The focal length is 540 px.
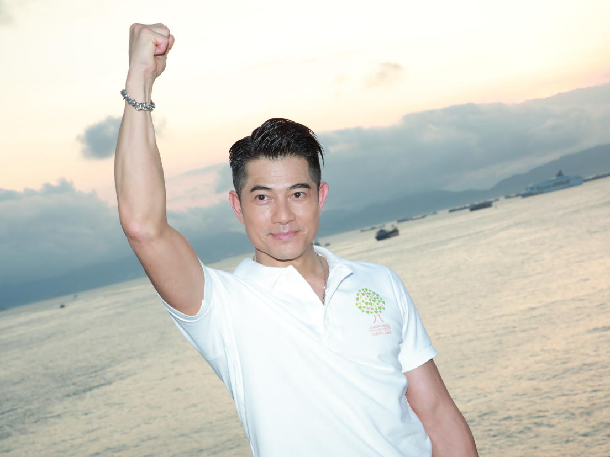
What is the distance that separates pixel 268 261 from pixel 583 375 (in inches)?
612

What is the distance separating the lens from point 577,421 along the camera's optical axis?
12.5m

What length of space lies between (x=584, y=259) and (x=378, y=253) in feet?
133

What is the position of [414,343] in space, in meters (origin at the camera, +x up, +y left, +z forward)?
(-0.45, -0.43, 2.12)

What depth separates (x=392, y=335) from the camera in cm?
198

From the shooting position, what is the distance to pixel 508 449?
1224 cm

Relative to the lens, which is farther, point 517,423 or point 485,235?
point 485,235

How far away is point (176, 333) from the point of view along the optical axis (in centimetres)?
4098

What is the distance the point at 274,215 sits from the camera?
2048 mm

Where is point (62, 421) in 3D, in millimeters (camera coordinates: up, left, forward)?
(-7747, 9689, 22004)

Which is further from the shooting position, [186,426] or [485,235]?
[485,235]

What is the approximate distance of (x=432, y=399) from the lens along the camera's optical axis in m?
2.14

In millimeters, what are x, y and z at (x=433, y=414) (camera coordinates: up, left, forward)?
(-733, -506, 2136)

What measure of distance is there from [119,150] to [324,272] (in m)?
0.97

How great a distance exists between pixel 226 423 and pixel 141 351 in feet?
61.2

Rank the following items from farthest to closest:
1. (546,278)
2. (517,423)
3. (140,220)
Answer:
(546,278)
(517,423)
(140,220)

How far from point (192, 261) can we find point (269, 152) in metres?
0.56

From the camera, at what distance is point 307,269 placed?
7.04 ft

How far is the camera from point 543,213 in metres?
78.6

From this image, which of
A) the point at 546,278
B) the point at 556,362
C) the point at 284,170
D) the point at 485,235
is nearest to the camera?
the point at 284,170

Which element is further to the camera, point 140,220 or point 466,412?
point 466,412

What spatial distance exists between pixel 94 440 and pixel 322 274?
64.4 ft

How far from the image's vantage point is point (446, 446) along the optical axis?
6.95ft
